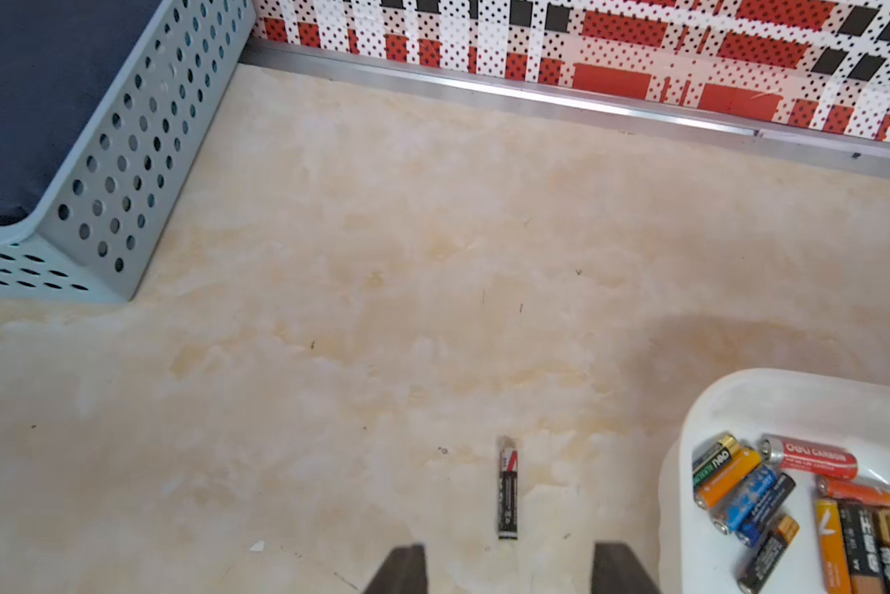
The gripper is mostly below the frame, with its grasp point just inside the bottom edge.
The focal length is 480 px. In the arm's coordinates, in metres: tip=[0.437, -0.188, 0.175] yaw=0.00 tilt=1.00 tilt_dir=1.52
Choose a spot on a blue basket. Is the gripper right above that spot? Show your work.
Blue basket: at (76, 253)
Going straight down, the gripper lands at: (480, 589)
Error right in the picture ≈ -0.215 m
Error up in the picture ≈ 0.143 m
Picture right, in the arm's axes = (cos(yaw), sin(yaw)) = (cos(0.00), sin(0.00)) = (1.000, 0.000)
Picture up, in the arm's axes = (-sin(yaw), cos(yaw)) = (0.000, 1.000)
Move = error right × picture right + error up × picture up = -0.215 × (1.000, 0.000) + 0.143 × (0.000, 1.000) = (-0.215, 0.143) m
Target = tip + move = (0.437, -0.188) + (-0.215, 0.143) = (0.222, -0.045) m
Distance to move = √((-0.215)² + 0.143²) = 0.258 m
Lined up (within 0.02 m)? 0.258 ≥ 0.02, so no
